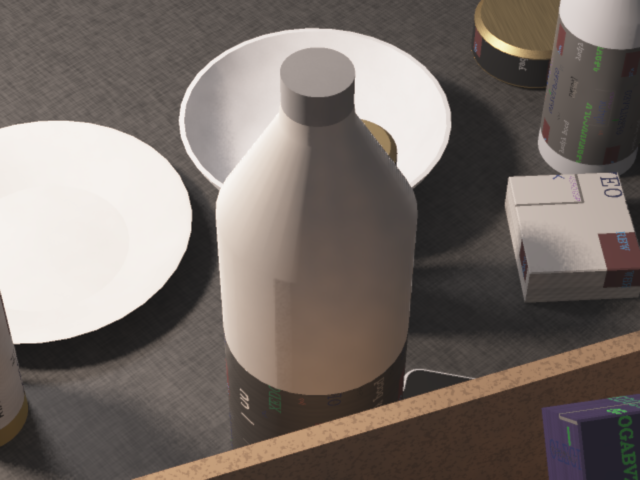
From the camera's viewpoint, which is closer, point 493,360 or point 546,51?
point 493,360

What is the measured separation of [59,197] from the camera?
3.130 ft

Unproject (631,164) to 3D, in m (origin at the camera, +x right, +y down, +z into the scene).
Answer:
(0.211, -0.051, 0.981)

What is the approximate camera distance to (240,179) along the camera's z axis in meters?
0.615

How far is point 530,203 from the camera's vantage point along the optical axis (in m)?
0.919

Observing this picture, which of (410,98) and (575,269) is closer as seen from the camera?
(575,269)

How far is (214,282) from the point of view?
911mm

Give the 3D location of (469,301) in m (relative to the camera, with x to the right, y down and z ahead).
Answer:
(0.093, 0.038, 0.901)

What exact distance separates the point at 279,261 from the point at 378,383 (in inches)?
3.95

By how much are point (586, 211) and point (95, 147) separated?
32.4 cm

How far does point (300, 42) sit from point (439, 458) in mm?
461

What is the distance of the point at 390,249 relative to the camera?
612 millimetres

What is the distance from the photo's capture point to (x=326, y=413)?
2.205ft

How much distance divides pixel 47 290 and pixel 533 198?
1.019ft

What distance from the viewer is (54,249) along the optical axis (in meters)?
0.923

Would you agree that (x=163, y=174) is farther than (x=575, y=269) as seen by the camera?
Yes

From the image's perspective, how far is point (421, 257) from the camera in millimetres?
926

